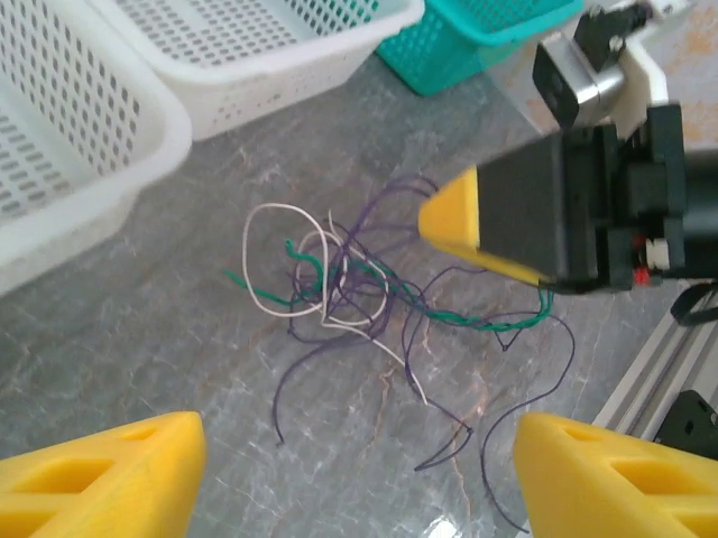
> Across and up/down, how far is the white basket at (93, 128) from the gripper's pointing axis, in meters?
Left 0.171 m; up 0.032 m
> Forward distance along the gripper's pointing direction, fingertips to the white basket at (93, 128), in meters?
0.219 m
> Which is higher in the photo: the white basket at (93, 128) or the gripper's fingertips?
The white basket at (93, 128)
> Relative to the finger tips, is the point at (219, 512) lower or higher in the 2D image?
Lower
